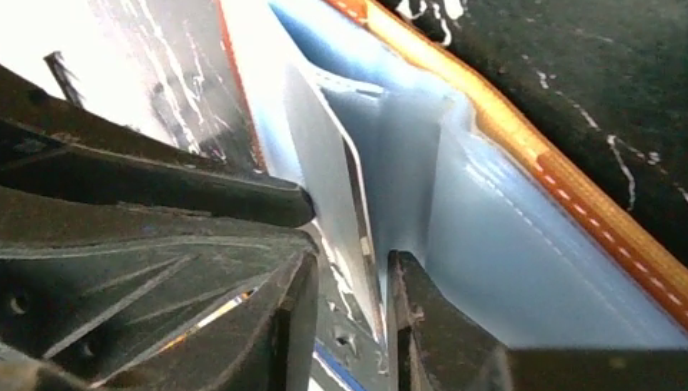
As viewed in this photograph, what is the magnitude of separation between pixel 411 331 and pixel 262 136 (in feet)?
0.372

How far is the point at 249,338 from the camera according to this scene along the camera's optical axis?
91mm

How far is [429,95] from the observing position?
0.358 feet

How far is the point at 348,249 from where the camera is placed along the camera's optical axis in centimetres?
17.5

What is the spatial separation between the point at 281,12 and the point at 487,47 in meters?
0.054

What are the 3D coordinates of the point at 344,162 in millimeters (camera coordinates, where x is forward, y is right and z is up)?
(146, 0, 8)

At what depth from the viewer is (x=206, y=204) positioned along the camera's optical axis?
0.604ft

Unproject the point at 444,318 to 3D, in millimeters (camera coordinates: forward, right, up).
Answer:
(97, 16, -19)

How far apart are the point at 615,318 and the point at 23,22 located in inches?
26.54

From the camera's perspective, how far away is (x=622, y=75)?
0.080 m

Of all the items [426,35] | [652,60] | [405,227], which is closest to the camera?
[652,60]

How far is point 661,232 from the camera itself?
0.292 feet

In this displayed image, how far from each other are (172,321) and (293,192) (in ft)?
0.174

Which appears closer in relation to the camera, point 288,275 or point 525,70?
point 525,70

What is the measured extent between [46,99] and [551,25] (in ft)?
0.455

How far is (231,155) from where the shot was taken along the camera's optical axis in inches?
10.78

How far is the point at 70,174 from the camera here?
6.72 inches

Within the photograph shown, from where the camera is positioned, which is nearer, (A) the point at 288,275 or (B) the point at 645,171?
(B) the point at 645,171

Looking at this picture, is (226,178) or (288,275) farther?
(226,178)

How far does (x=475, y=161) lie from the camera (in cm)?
10.6

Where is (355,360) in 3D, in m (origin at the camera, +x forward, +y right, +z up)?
(0.289, 0.006, -0.076)

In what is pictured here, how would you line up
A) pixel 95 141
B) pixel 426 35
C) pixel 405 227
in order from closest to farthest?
pixel 426 35, pixel 405 227, pixel 95 141

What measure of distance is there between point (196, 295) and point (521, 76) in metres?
0.126
